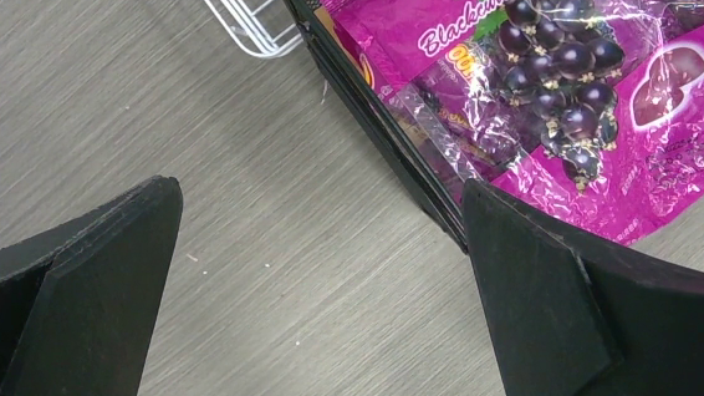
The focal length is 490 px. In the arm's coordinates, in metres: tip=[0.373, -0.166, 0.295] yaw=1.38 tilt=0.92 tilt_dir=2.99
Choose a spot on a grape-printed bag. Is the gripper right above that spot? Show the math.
Grape-printed bag: pixel (532, 33)
Going straight down, the gripper lands at: (339, 161)
Error right in the image ≈ 0.076 m
Error up in the image ≈ 0.053 m
Image right, in the arm's axes = (cos(yaw), sin(yaw)) = (cos(1.38), sin(1.38)) = (0.190, 0.982)
Image up, in the arm's axes = (-sin(yaw), cos(yaw)) = (-0.982, 0.190)
Move = error right × image right + error up × image up = 0.076 × (0.190, 0.982) + 0.053 × (-0.982, 0.190) = (-0.038, 0.085) m
Goal = tip + move = (0.373, -0.166) + (-0.038, 0.085) = (0.335, -0.081) m
Length of the move = √((-0.038)² + 0.085²) = 0.093 m
Lined up (within 0.02 m)? 0.093 ≥ 0.02, so no
